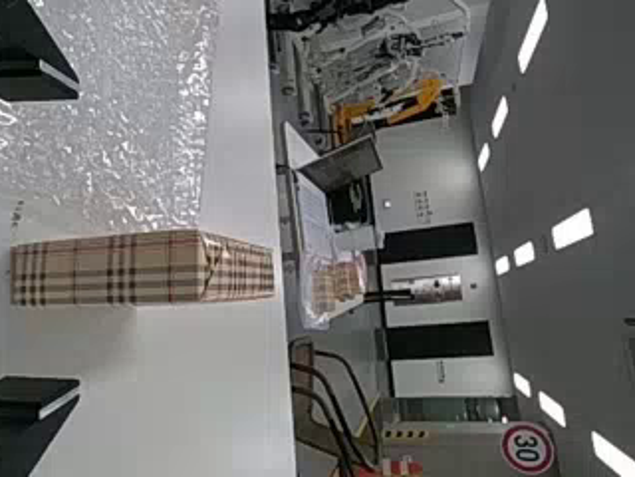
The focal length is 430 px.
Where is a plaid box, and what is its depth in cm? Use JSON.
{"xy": [118, 269], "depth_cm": 19.3}
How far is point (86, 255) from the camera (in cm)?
19.8
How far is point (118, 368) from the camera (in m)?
0.272
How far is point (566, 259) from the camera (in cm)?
427.0
